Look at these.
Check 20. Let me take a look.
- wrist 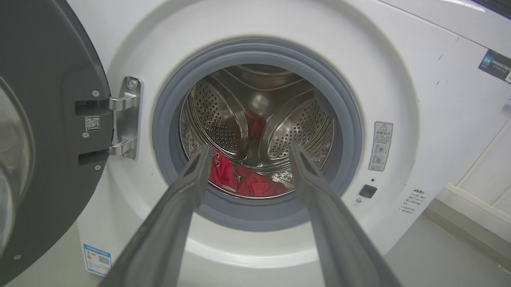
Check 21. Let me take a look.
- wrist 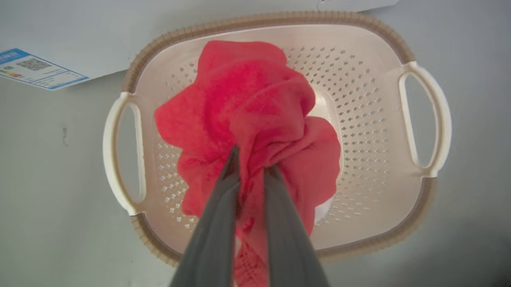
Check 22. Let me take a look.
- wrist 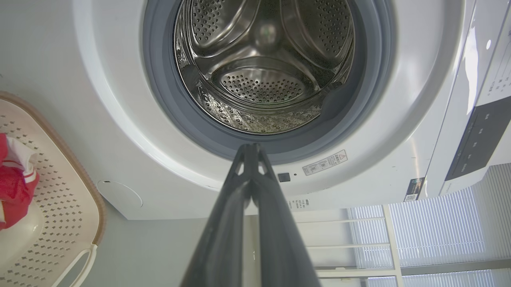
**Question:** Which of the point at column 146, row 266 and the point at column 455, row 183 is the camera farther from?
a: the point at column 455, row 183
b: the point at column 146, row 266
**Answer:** b

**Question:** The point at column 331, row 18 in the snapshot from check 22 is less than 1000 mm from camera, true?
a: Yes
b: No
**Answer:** a

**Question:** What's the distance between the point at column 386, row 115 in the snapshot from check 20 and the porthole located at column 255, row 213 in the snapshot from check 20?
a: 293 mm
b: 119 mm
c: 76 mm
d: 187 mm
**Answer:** a

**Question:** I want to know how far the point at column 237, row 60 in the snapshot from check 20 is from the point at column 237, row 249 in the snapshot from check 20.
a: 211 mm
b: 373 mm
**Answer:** b

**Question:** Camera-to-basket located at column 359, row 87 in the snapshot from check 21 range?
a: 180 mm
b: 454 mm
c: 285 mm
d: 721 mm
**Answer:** c

